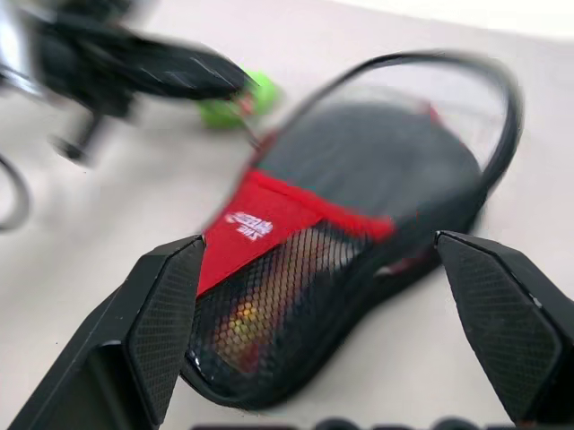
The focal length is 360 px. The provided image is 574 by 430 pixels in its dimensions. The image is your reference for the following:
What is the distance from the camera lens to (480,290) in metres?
0.082

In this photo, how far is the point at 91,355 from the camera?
57 mm

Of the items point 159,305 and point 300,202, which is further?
point 300,202

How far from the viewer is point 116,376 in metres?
0.060

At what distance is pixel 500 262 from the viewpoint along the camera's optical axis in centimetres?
7.5

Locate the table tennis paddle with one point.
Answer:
[241, 321]

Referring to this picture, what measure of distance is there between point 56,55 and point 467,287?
233 mm

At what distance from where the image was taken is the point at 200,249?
0.101m

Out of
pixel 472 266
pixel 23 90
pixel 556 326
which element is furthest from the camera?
pixel 23 90

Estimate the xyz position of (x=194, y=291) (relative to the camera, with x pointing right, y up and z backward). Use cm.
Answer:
(-2.3, -2.0, -9.3)

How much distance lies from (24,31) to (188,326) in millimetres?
199

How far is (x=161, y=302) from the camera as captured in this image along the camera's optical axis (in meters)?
0.071

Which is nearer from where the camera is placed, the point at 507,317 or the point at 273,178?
the point at 507,317

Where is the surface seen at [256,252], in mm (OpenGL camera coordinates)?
(-15, -22, -207)

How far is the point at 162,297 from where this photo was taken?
0.071 meters

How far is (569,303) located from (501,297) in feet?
0.037

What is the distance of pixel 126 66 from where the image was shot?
0.211 m
